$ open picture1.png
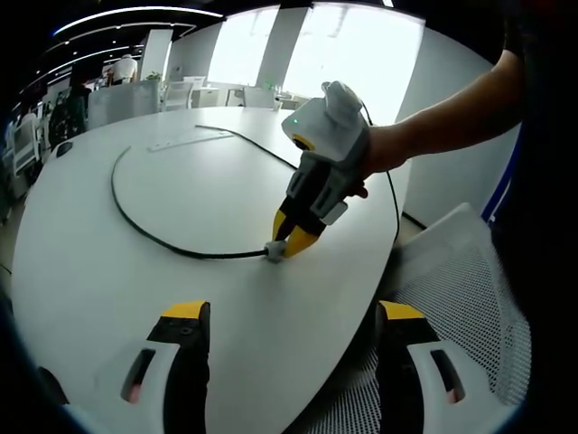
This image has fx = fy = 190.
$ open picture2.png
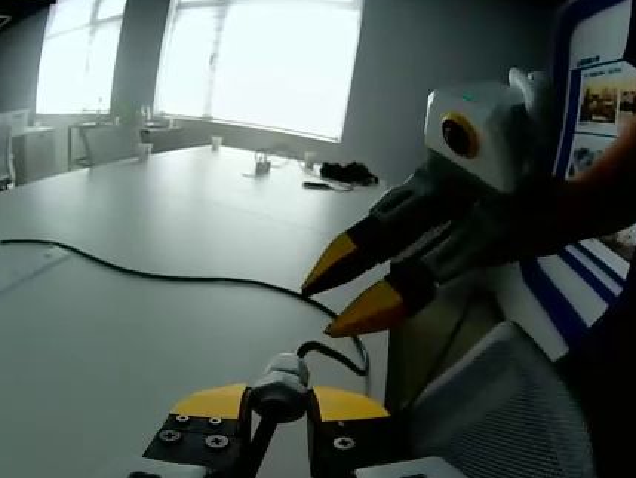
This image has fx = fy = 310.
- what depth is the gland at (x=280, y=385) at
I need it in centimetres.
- 10.5 cm
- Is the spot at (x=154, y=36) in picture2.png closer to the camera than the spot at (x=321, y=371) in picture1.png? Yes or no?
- no
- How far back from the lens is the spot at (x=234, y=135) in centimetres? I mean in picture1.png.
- 59.4 cm
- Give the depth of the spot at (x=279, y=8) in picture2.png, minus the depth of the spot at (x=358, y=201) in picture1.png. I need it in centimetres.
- 168.2 cm
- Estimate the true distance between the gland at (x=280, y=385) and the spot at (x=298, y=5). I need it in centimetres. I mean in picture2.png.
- 280.9 cm
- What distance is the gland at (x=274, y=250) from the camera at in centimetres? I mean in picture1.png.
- 23.2 cm
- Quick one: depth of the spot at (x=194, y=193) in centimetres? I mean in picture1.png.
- 30.0 cm
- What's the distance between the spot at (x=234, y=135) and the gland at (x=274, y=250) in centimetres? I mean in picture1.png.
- 52.0 cm
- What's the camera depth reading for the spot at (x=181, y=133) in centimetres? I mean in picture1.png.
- 51.9 cm
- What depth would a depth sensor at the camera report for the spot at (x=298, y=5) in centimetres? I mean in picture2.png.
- 208.2 cm
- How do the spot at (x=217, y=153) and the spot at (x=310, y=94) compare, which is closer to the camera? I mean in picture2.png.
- the spot at (x=217, y=153)
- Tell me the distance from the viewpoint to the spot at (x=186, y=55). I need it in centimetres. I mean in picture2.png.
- 242.1 cm
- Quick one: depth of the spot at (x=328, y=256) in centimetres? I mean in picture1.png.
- 27.1 cm
